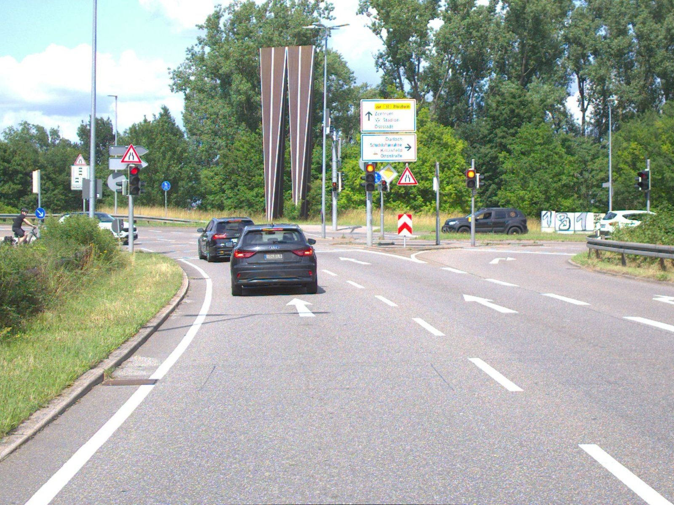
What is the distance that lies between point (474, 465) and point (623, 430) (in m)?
1.82

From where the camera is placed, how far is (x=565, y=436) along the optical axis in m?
10.2

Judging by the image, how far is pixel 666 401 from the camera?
12078 millimetres

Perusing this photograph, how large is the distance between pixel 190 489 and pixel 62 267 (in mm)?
14438

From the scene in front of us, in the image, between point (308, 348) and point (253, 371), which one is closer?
point (253, 371)

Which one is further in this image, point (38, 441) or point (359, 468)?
point (38, 441)

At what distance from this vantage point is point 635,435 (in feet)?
33.1

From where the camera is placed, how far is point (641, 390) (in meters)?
12.9

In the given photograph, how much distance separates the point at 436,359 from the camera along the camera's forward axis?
615 inches

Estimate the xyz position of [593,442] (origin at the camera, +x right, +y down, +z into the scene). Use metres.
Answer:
(1.79, 1.31, 10.06)

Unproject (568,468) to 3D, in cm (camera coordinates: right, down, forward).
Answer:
(142, 132, 886)

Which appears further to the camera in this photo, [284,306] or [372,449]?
[284,306]

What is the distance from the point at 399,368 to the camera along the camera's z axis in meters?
14.9

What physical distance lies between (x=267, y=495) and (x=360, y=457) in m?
1.35

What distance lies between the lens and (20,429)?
10.1m

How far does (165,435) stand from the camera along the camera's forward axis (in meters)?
10.4

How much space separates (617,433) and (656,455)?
3.28 ft

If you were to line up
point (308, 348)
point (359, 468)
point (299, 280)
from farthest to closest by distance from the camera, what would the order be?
point (299, 280)
point (308, 348)
point (359, 468)

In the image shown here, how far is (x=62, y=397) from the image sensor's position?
1169 centimetres

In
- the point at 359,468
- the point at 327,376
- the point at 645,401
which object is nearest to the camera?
the point at 359,468

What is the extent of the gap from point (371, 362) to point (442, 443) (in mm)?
5527

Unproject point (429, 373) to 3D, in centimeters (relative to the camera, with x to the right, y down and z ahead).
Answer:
(91, 119, 1421)

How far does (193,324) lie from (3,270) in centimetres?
442
